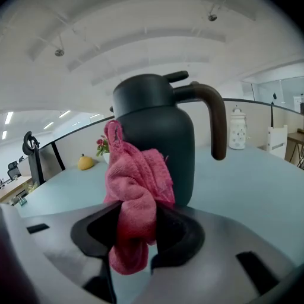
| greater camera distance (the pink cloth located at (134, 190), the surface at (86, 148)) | The surface at (86, 148) |
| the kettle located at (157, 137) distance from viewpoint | 9.2 centimeters |
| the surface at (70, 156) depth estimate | 49.7 centimeters |
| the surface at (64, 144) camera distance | 46.8 centimeters |
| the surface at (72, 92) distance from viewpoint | 195.3 centimeters |
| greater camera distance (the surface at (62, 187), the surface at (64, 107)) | The surface at (64, 107) |
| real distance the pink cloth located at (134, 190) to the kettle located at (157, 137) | 5.8 centimeters |
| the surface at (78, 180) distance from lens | 31.6 centimeters |
